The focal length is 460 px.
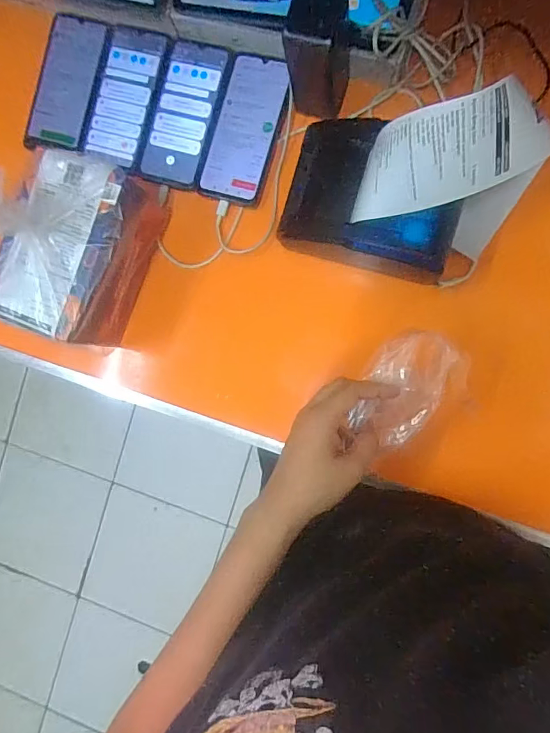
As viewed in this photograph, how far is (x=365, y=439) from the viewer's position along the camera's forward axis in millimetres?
401

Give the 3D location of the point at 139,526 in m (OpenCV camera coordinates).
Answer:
(-0.440, 0.519, 1.475)

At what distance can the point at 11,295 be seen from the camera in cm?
44.7

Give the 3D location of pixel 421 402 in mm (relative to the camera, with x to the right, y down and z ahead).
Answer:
(138, 34, 429)

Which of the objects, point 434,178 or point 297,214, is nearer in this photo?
point 434,178

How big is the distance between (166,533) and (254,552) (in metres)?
1.233

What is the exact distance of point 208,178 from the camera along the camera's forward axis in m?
0.518

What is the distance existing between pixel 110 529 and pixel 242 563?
1.269 meters

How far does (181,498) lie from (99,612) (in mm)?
473

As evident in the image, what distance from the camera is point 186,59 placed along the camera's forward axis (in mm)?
508

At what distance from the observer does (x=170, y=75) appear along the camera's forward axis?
20.18 inches

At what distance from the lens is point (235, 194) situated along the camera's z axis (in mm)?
516

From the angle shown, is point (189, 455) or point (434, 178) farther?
point (189, 455)

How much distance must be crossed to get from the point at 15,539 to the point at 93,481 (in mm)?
298

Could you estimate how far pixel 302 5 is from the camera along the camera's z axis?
45.4 centimetres

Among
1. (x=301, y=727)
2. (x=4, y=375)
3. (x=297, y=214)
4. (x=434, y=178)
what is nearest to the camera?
(x=301, y=727)

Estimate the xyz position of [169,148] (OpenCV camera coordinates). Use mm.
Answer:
(-120, -247, 517)

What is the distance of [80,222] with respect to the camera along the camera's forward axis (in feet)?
1.428

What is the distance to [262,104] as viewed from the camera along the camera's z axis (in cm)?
50.0

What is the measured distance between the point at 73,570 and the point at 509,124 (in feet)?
5.987

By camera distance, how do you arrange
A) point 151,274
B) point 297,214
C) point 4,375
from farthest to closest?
1. point 4,375
2. point 151,274
3. point 297,214

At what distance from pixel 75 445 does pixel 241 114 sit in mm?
1352
